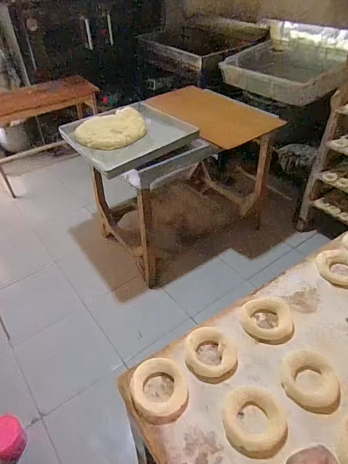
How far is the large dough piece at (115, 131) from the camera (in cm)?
163.8
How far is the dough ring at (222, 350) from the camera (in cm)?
53.8
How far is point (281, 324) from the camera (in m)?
0.57
